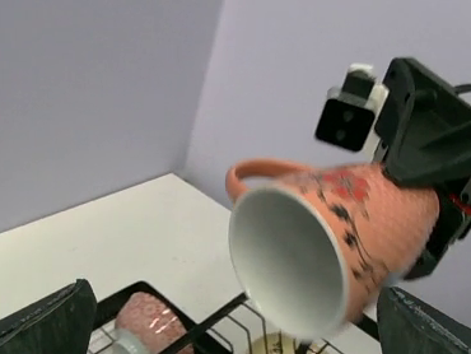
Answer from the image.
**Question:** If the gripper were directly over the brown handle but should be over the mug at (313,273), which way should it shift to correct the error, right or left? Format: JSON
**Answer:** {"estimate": "right"}

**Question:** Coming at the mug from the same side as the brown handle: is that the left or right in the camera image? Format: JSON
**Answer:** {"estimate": "left"}

